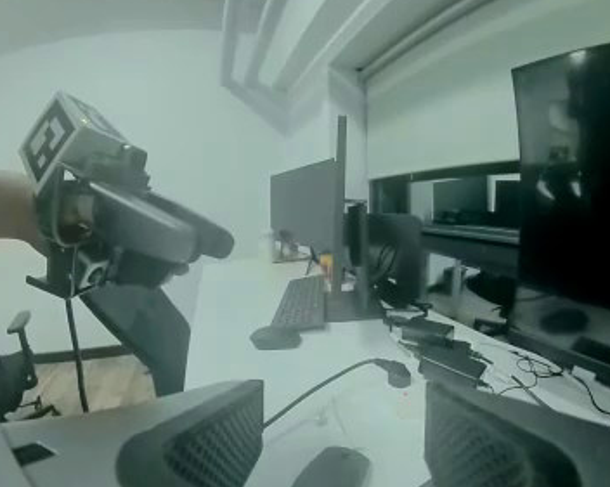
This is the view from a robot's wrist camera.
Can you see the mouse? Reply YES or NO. YES
